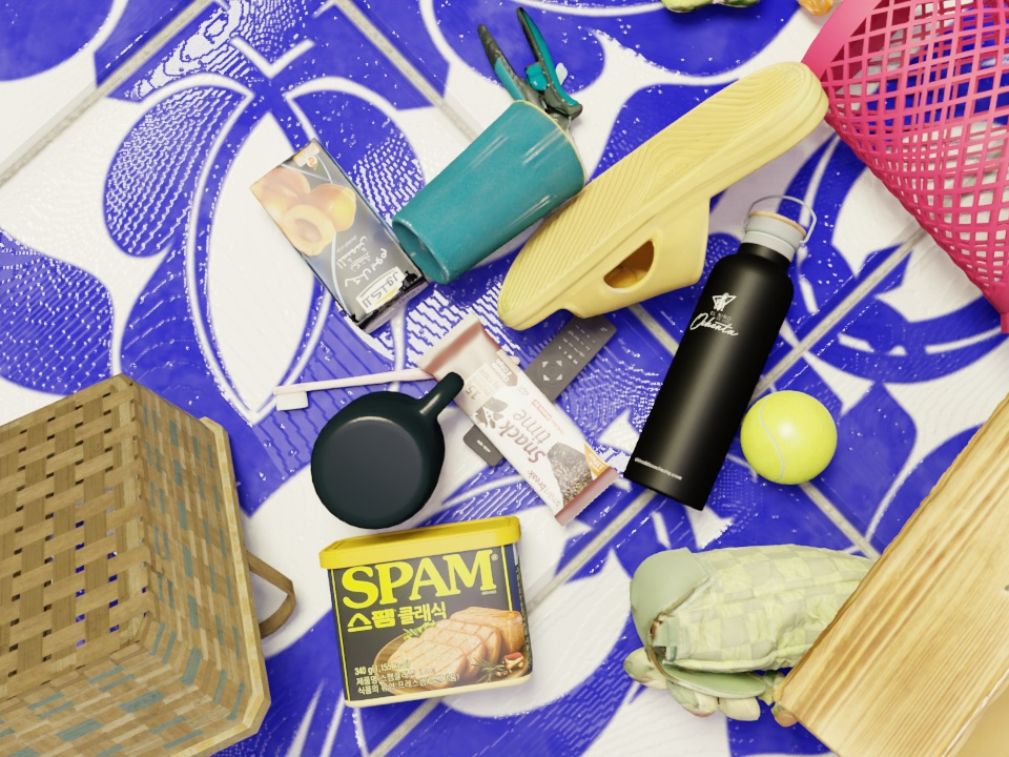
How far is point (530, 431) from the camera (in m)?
0.68
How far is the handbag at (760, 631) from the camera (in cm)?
64.7
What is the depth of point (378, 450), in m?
0.61
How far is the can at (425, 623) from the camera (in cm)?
66.5
